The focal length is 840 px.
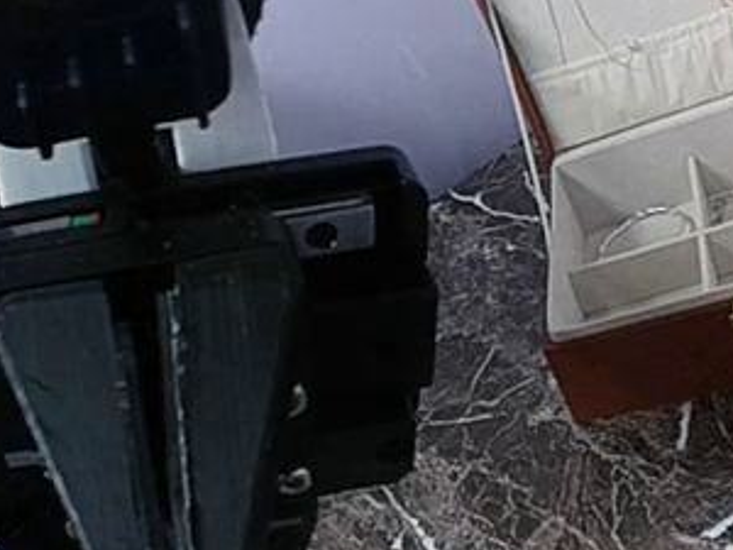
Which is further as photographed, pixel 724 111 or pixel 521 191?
pixel 521 191

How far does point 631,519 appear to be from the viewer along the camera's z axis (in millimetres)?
381

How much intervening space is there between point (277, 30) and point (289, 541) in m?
0.591

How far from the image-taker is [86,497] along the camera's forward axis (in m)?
0.103

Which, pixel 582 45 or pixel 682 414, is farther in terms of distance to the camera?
pixel 582 45

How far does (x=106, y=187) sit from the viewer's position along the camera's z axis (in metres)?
0.143

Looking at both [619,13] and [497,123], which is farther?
[497,123]

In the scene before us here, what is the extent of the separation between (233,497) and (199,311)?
28 mm

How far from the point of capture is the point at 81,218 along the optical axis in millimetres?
137

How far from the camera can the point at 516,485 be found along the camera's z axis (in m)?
0.435

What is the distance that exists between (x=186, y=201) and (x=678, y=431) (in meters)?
0.340

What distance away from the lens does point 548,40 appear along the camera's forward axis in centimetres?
52.9

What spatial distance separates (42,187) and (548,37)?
44.7 cm

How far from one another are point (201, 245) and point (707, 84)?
0.465 m

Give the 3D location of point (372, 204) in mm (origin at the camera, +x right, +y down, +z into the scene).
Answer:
(1, -12, 147)

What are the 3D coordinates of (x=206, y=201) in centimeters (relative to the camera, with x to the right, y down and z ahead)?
(-2.7, -1.3, 14.2)

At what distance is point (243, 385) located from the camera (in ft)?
0.372

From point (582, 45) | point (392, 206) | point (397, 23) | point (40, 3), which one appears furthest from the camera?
point (397, 23)

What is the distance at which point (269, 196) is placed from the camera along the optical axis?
0.479ft

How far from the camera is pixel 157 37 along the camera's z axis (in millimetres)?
95

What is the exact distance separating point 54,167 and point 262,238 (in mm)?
44

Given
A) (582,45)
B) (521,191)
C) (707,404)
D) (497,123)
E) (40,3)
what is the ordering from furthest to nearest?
1. (497,123)
2. (521,191)
3. (582,45)
4. (707,404)
5. (40,3)

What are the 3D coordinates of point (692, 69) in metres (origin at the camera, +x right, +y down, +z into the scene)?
(0.212, -0.129, 0.504)
